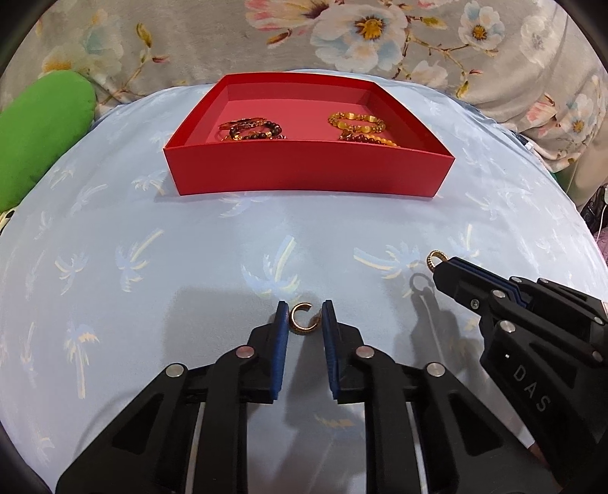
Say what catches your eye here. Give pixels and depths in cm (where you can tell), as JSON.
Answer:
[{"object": "red tray", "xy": [308, 171], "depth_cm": 17.1}, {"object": "grey floral blanket", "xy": [304, 38]}, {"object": "gold open ring", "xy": [300, 321]}, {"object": "green cushion", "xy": [42, 125]}, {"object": "blue cloth", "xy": [190, 247], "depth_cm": 14.7}]

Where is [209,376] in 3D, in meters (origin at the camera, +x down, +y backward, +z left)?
(0.047, -0.069, 0.034)

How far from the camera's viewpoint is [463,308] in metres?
0.134

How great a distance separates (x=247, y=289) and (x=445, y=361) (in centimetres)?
13.1

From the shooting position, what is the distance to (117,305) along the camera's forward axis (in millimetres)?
115

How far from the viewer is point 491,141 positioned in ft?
1.192

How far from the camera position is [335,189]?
18.8 centimetres

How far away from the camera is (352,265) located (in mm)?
150

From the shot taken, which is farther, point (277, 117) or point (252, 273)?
point (277, 117)

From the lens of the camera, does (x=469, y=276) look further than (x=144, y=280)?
No

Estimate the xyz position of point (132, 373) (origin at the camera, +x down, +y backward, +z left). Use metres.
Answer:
(0.074, -0.093, 0.100)

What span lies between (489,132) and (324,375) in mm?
625

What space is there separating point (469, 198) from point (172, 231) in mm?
293

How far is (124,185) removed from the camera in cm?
17.9

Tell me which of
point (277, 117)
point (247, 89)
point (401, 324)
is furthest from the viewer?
point (247, 89)

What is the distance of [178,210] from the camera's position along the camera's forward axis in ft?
0.542

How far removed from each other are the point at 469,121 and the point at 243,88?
0.475 meters

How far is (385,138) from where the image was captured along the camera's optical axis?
0.876 feet
